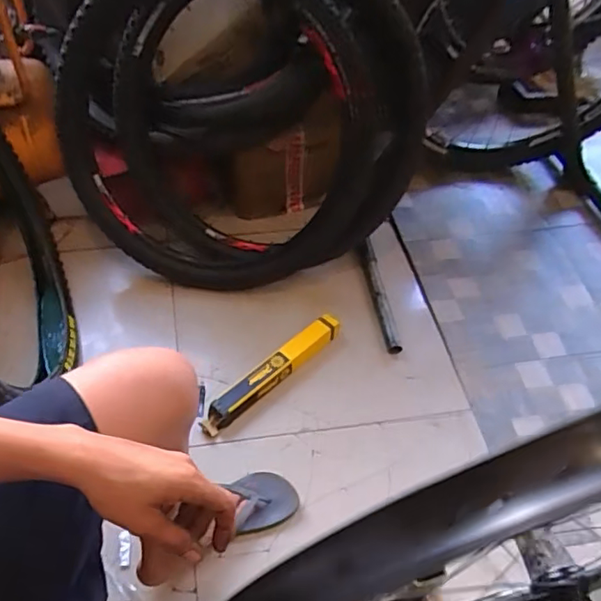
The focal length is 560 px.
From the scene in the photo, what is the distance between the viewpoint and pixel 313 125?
4.401ft

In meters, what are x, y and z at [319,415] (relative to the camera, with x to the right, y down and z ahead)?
(0.038, 0.240, 1.127)

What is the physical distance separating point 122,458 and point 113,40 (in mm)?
1070

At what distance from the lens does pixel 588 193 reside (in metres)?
1.65

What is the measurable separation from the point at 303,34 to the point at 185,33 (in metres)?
0.25

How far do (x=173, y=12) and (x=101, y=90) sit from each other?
0.25 meters

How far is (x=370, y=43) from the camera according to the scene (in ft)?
3.86

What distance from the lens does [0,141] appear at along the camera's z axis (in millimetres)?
1185

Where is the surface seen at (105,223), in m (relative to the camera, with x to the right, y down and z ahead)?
(-0.450, -0.170, 1.287)

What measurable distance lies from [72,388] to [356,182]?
1072 millimetres

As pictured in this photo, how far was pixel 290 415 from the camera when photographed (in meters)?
1.12

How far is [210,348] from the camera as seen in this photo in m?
1.33

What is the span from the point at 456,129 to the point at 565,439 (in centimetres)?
171.3

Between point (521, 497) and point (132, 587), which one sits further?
point (132, 587)

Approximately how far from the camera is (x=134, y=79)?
128.5cm

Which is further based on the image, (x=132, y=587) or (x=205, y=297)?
(x=205, y=297)

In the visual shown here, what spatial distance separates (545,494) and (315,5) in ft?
3.55

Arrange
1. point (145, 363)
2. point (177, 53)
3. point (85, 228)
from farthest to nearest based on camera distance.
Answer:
1. point (85, 228)
2. point (177, 53)
3. point (145, 363)

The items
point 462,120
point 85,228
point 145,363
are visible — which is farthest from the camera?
point 462,120

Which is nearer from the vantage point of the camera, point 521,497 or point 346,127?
point 521,497

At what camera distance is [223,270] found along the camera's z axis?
1327 millimetres

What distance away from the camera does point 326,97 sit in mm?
1256

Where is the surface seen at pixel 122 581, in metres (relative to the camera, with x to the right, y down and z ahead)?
(-0.305, 0.480, 0.878)
